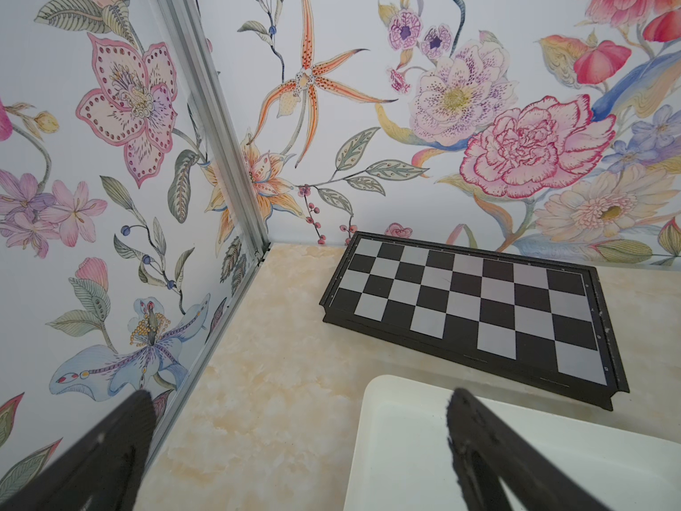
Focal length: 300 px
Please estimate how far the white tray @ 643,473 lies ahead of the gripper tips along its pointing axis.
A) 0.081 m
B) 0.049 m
A)
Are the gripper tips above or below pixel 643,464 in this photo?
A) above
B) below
A)
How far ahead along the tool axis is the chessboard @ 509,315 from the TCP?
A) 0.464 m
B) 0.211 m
B)
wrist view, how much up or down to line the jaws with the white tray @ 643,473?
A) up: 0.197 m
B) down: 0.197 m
B)
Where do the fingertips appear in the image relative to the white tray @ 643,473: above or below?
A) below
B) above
B)
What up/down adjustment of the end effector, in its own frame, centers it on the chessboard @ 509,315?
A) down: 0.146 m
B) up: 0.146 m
A)
